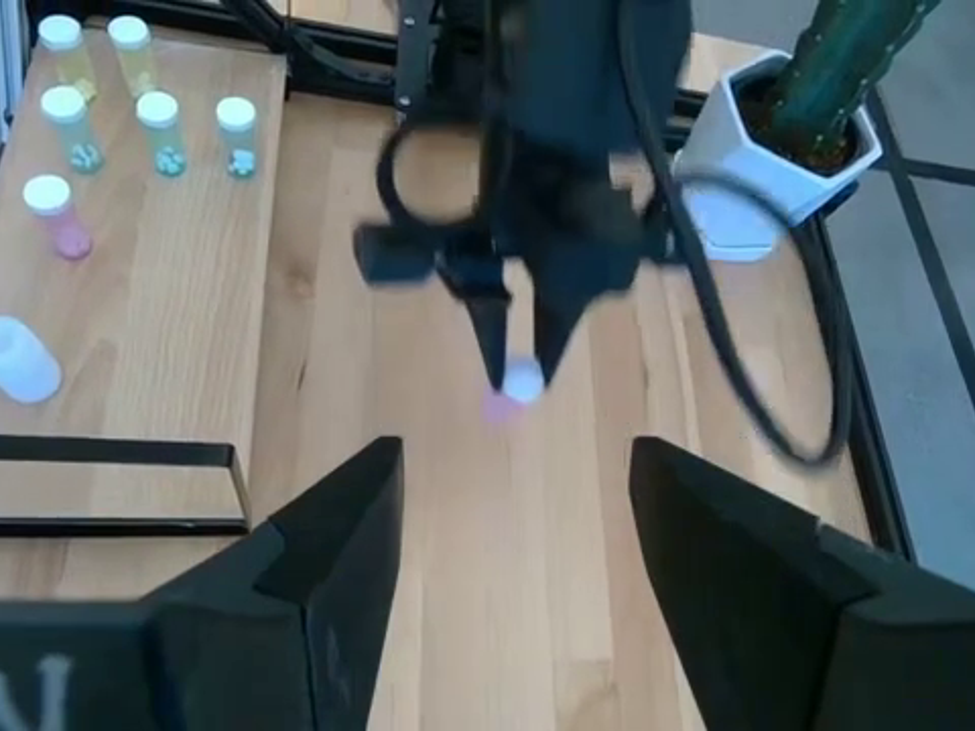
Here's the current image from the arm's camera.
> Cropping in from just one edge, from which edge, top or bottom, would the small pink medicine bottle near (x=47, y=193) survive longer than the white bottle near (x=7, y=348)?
bottom
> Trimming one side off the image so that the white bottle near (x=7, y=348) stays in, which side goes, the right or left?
right
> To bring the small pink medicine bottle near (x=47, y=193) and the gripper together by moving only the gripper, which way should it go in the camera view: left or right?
left
